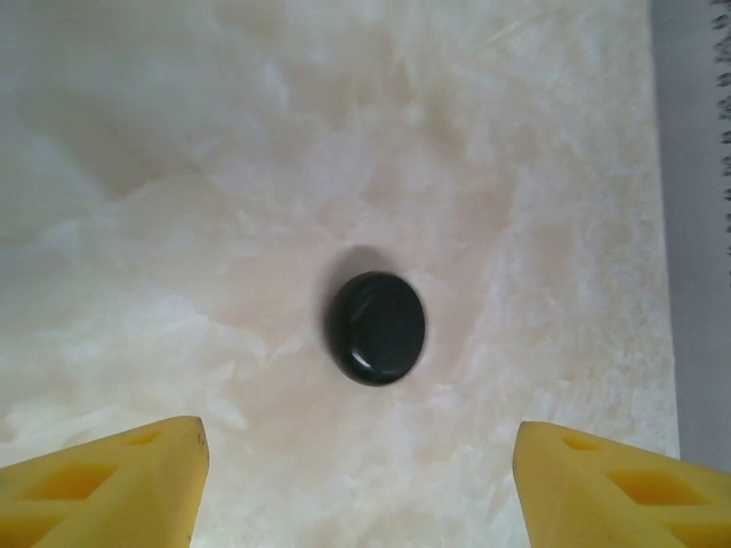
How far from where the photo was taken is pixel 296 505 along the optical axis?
179 millimetres

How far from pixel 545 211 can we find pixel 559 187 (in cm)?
2.9

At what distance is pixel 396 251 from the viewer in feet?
0.72

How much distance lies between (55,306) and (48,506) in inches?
3.49

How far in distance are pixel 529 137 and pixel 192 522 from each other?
294 mm

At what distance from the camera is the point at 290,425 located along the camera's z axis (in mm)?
179

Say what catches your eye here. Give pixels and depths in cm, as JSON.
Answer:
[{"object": "black case", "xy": [377, 328], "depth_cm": 18.5}]

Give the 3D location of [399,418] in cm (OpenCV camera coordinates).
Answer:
(2.0, 6.7, 21.5)

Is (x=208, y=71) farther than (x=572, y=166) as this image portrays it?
No

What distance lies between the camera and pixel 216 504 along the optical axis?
159 millimetres

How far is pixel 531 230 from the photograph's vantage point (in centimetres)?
29.5

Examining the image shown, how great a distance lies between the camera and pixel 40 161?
0.13 meters

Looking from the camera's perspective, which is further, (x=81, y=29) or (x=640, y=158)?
(x=640, y=158)

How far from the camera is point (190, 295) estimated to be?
0.16m

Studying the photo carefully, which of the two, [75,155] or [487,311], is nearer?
[75,155]

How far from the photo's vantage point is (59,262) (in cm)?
13.3

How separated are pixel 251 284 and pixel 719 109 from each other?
0.55 meters

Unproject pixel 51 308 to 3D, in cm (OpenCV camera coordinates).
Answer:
(-9.0, 0.9, 13.1)
